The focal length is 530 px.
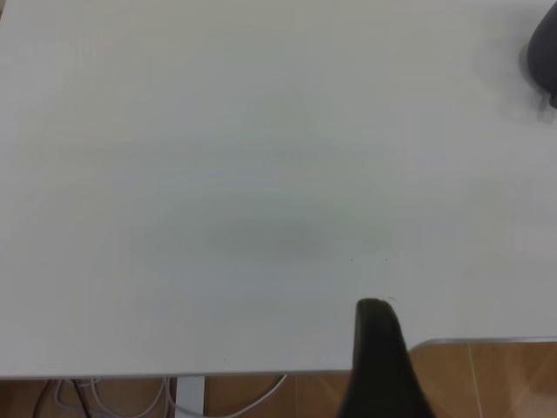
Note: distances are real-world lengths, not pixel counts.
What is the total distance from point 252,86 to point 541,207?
318mm

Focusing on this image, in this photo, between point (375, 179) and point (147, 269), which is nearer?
point (147, 269)

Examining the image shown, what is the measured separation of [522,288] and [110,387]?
1100 millimetres

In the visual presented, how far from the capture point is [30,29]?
61.4 cm

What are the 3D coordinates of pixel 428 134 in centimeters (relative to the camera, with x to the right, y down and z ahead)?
(14.9, -8.4, 55.4)

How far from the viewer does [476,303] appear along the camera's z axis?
0.478 m

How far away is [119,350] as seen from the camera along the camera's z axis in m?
0.461

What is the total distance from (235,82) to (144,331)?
28.1cm

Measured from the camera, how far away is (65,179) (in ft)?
1.742

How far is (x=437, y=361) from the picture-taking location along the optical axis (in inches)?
54.45

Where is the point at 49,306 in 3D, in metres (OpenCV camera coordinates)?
(-0.209, 0.081, 0.477)

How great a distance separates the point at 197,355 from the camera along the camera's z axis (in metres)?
0.459

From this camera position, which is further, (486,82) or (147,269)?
(486,82)

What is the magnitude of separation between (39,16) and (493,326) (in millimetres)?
589

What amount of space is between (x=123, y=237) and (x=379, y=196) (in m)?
0.249

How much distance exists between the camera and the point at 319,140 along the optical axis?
0.551 meters

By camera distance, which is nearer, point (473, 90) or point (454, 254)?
point (454, 254)

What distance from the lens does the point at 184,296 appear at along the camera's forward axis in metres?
0.481

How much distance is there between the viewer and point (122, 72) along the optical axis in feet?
1.926

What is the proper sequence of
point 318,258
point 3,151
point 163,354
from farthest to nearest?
1. point 3,151
2. point 318,258
3. point 163,354

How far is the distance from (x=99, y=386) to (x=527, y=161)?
3.731 feet

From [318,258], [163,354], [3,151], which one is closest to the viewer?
[163,354]

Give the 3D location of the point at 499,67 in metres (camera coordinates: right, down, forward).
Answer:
(0.235, -0.162, 0.590)
